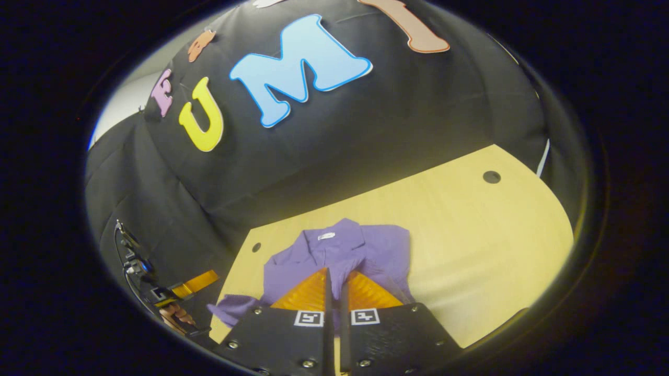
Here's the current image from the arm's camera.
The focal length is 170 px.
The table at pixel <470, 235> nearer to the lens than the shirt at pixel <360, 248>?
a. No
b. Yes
b
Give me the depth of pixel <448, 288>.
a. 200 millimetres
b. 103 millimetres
a
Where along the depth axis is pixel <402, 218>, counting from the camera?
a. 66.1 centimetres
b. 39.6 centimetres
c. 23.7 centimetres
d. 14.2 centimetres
b
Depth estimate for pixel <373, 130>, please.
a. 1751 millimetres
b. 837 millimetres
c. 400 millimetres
c
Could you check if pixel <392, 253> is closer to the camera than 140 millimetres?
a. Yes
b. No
b
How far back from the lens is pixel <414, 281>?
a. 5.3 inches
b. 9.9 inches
b
